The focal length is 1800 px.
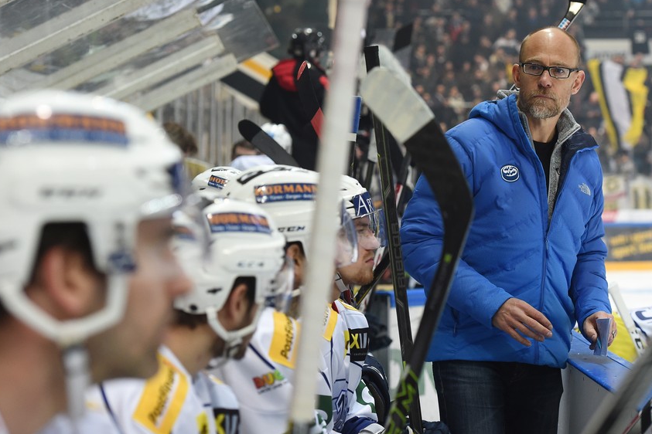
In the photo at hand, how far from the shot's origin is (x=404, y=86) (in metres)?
2.28

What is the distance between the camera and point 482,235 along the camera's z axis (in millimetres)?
4484

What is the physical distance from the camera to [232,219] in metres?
2.75

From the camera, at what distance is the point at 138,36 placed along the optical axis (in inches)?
289

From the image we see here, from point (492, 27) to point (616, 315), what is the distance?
77.4ft

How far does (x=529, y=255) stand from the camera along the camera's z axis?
4449 mm

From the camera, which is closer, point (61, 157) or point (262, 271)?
point (61, 157)

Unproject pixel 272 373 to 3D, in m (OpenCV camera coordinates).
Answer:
(-0.10, 0.28, 3.22)

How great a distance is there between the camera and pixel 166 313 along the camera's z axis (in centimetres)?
181

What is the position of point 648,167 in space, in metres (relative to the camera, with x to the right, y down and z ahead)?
(4.86, -0.75, 27.06)

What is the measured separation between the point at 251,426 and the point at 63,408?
142cm

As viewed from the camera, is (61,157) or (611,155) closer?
(61,157)

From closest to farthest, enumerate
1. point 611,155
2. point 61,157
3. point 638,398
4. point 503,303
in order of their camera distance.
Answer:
1. point 61,157
2. point 638,398
3. point 503,303
4. point 611,155

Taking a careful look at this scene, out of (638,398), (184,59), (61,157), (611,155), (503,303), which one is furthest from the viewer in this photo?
(611,155)

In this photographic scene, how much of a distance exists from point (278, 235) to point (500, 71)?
1029 inches

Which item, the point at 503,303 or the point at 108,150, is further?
the point at 503,303

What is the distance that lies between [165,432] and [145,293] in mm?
799

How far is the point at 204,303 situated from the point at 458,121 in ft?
71.9

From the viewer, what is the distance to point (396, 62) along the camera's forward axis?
2943 mm

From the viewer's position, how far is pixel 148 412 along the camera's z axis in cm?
245

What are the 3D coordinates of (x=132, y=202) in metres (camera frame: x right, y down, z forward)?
(-0.18, -0.01, 1.66)

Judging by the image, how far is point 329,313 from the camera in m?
4.09

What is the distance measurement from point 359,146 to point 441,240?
448cm
